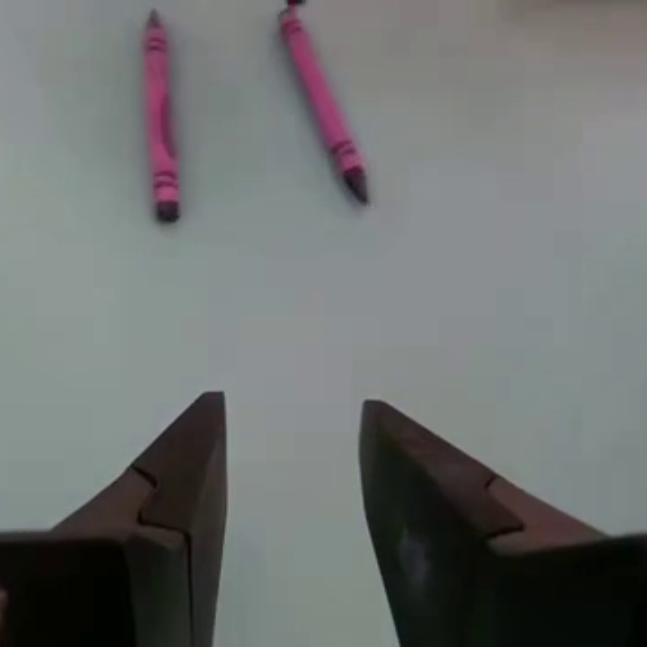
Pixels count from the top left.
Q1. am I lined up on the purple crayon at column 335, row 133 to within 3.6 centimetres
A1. Nope.

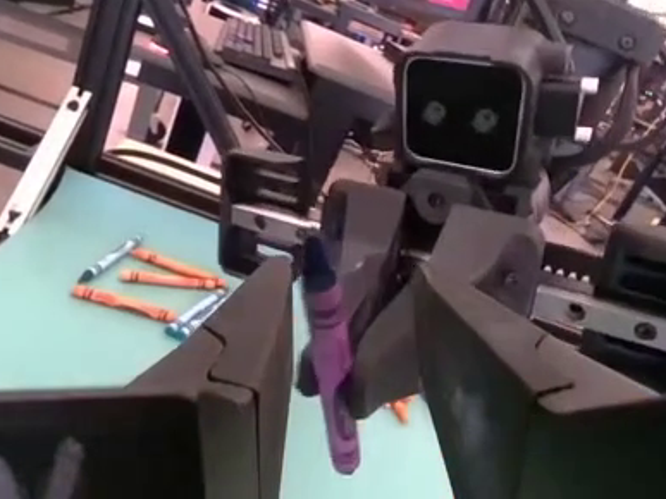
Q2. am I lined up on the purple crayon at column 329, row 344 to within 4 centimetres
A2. Yep.

